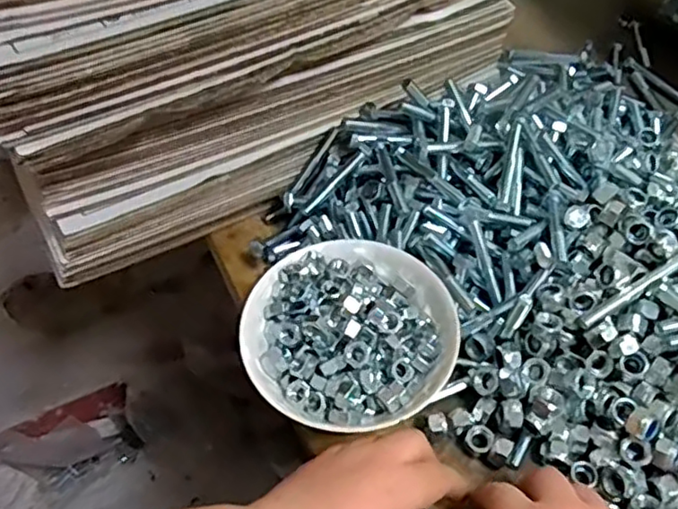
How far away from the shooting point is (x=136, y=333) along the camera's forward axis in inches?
38.40

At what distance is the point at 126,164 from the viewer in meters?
0.45

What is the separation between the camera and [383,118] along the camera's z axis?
507 mm

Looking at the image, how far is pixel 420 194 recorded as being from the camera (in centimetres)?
47.5

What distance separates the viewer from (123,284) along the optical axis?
34.80 inches

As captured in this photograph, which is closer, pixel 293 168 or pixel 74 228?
pixel 74 228

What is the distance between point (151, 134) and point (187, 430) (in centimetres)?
66.9

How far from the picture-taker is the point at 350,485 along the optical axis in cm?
32.5

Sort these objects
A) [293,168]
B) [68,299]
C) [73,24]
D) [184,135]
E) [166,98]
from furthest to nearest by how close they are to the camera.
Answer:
[68,299] → [293,168] → [184,135] → [166,98] → [73,24]

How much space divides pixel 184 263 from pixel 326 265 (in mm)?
526

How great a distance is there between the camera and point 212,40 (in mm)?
406

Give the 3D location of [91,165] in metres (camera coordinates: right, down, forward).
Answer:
(-0.163, -0.058, 0.436)

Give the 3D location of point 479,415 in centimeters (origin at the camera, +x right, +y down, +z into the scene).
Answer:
(9.1, 10.4, 40.9)

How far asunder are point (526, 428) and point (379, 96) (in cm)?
28.1

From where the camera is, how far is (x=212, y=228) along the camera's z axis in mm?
510

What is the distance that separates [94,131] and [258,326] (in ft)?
0.51

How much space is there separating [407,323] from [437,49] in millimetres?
241

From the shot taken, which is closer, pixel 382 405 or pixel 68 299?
pixel 382 405

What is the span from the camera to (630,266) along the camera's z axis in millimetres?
410

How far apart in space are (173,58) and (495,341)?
27.3 cm

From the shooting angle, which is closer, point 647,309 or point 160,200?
point 647,309

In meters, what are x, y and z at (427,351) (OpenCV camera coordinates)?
(0.056, 0.061, 0.400)

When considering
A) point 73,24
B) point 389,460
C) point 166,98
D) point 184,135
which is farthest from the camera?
point 184,135
